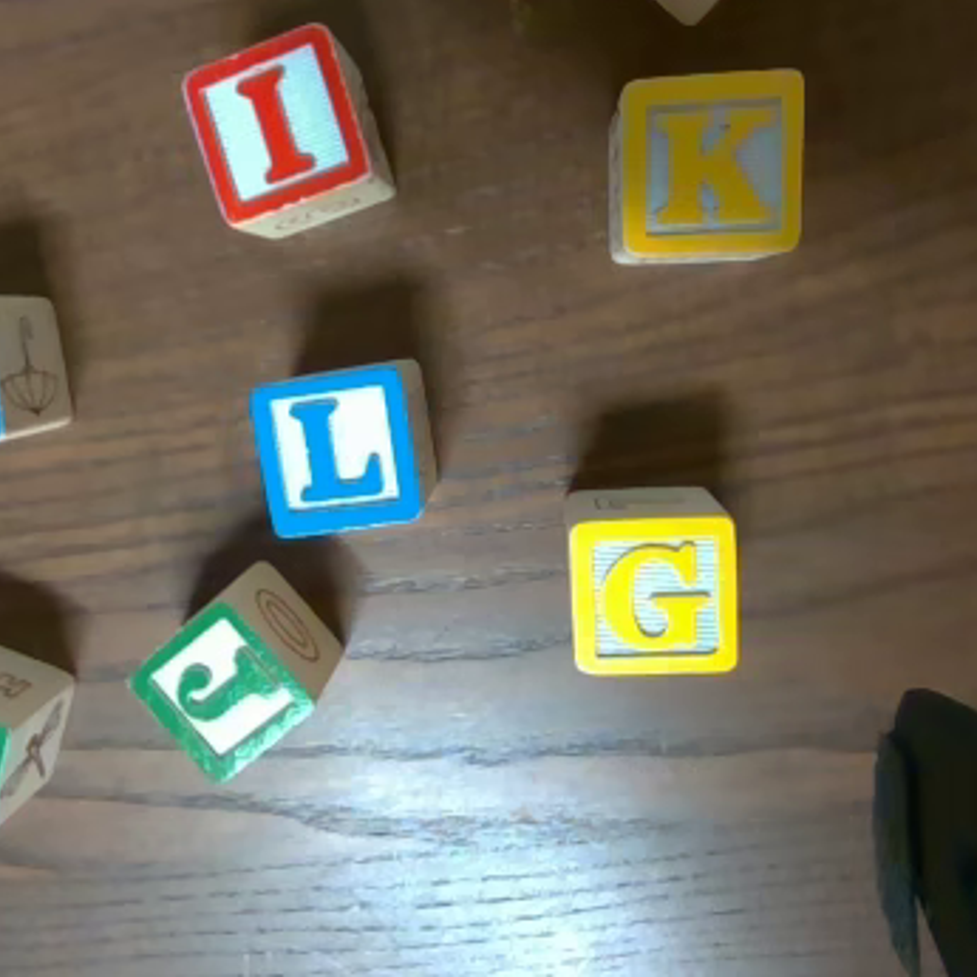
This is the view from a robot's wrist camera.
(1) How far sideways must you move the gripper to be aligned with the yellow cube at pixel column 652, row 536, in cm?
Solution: Probably 4.9 centimeters to the right.
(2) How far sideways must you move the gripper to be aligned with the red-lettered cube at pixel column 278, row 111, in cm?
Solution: Probably 2.1 centimeters to the left.
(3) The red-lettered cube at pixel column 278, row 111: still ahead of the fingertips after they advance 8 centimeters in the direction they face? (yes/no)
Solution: yes
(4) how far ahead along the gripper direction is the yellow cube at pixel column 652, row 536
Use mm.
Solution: About 78 millimeters along the axis.
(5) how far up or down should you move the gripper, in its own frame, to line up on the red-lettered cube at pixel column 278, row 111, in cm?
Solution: Move 6.0 centimeters up.
